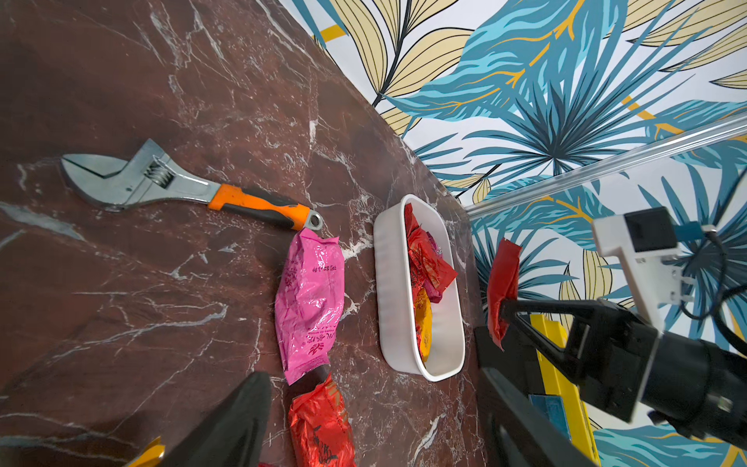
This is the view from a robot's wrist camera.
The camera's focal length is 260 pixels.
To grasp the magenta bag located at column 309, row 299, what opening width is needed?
roughly 6 cm
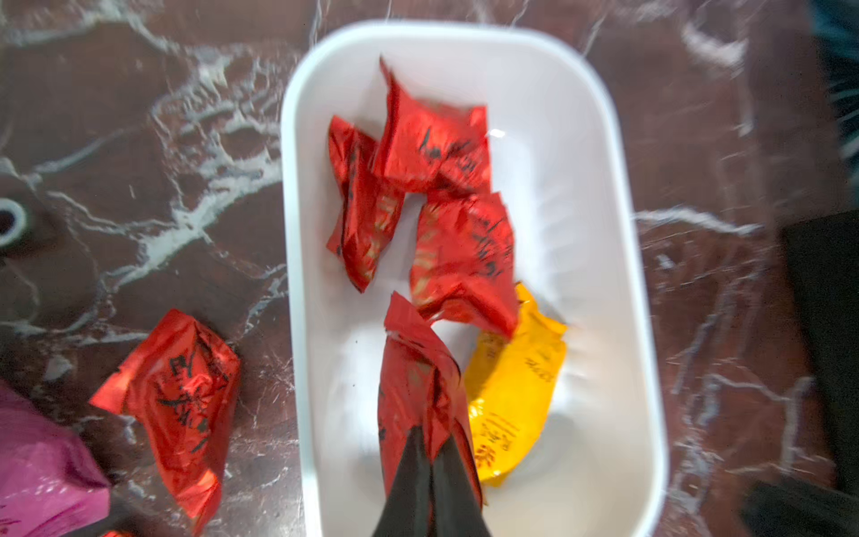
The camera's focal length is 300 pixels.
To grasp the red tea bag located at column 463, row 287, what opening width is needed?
roughly 5 cm
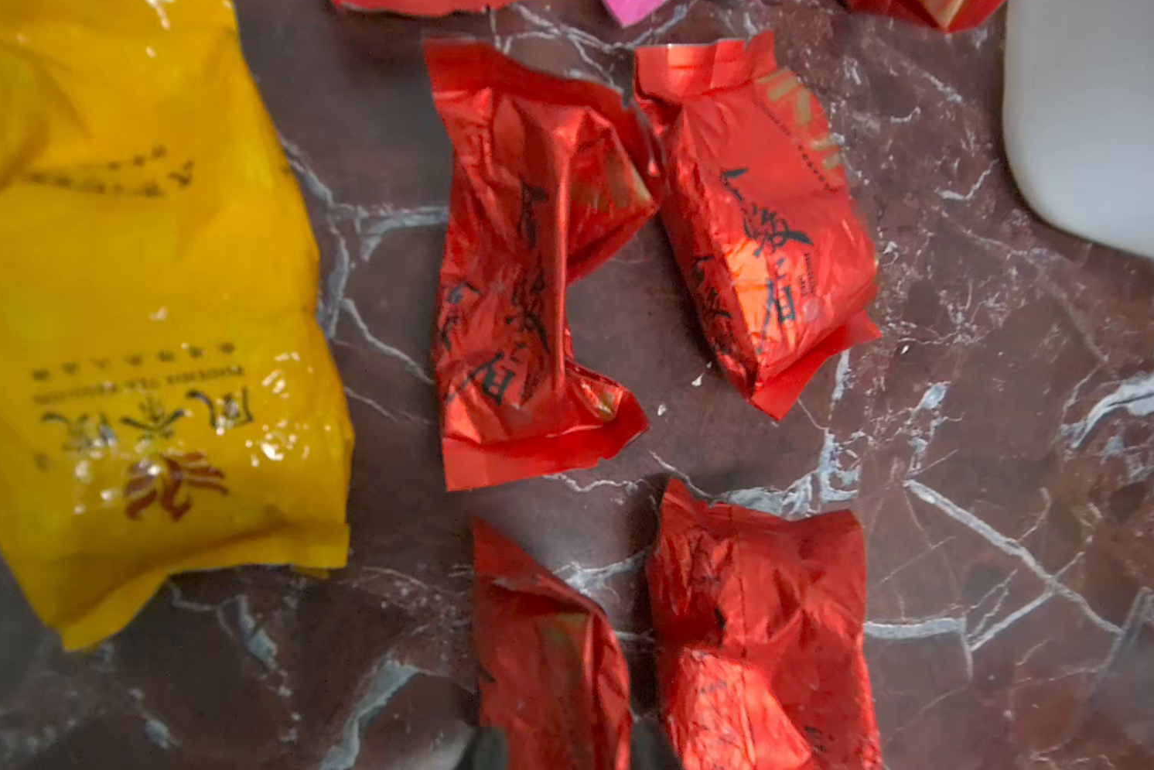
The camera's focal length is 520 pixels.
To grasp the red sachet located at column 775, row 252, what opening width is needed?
roughly 5 cm
